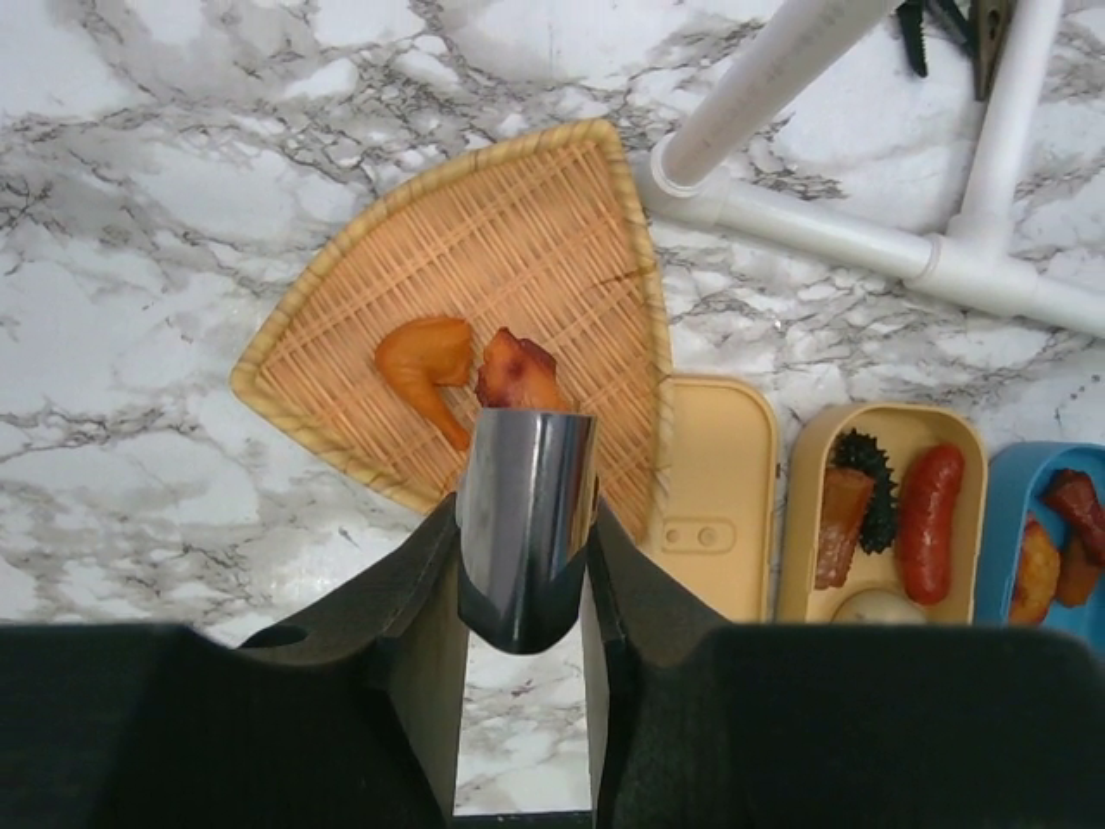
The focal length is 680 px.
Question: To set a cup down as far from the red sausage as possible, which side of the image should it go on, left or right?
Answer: left

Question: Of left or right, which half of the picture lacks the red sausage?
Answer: left

